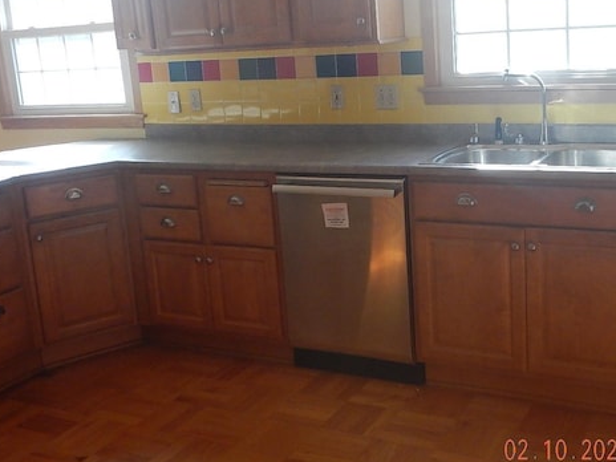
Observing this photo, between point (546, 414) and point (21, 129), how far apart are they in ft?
10.3

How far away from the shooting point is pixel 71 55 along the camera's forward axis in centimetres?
433

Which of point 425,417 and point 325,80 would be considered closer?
point 425,417

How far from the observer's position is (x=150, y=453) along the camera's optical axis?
2775mm

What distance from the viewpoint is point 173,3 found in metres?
3.52

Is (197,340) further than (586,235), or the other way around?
(197,340)

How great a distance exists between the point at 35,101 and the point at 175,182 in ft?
5.14

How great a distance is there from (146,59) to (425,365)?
207 centimetres

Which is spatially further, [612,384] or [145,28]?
[145,28]

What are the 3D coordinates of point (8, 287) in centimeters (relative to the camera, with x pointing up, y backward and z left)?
(-22, -329, 117)

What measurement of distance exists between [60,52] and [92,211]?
4.21 ft

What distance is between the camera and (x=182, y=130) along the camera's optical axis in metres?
4.05

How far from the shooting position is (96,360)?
358cm

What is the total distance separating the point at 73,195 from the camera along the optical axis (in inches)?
135

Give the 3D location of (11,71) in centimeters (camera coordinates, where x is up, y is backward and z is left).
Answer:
(86, -449, 159)

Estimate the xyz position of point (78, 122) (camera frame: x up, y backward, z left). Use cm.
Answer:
(56, -434, 119)

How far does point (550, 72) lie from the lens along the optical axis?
3182mm

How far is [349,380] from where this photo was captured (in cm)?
319

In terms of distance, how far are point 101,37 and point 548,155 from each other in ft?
7.76

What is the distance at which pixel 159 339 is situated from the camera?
12.1ft

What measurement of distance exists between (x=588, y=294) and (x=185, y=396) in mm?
1523
